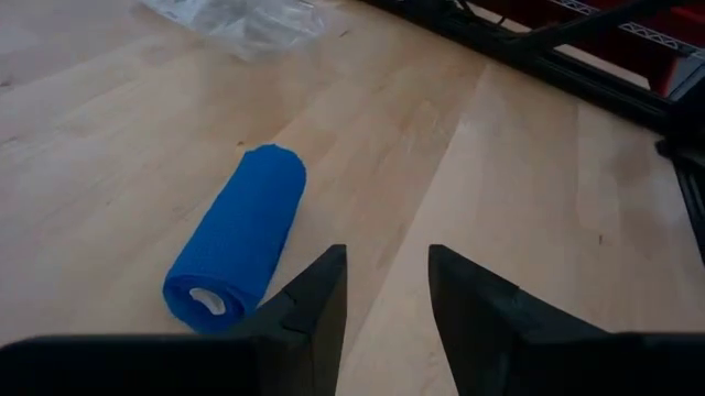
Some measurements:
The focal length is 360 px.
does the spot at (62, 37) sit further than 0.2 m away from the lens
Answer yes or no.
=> Yes.
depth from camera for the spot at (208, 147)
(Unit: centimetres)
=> 27.1 cm from the camera.
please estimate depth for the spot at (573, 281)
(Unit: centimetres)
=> I'd estimate 27.5 cm.
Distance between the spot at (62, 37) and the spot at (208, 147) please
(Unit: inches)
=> Close to 7.3 in.
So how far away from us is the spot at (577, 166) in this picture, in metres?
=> Depth: 0.382 m.
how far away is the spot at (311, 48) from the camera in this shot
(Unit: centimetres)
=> It's 40.3 cm away.
